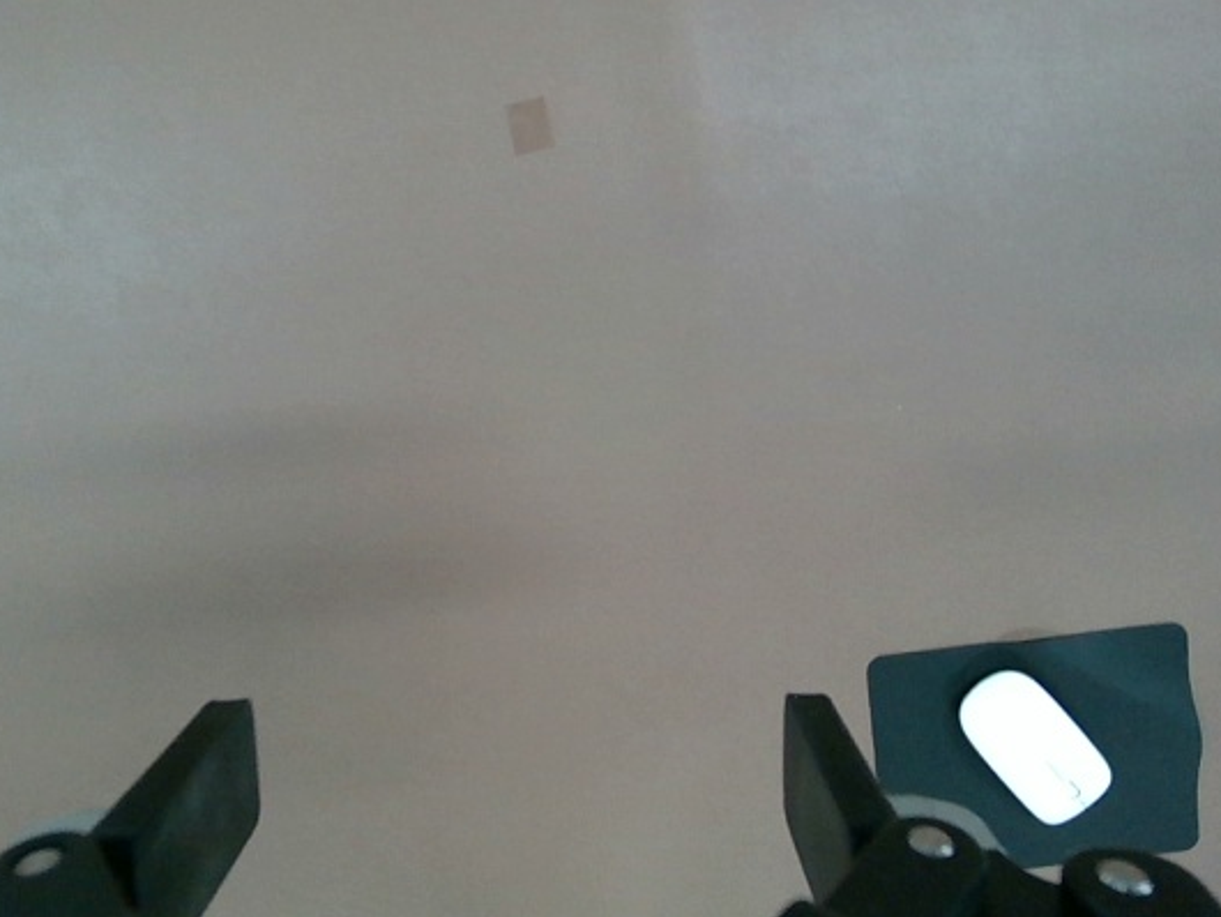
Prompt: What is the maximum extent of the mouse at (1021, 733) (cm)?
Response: Roughly 11 cm.

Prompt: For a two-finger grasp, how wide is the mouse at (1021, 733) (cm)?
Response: It measures about 6 cm.

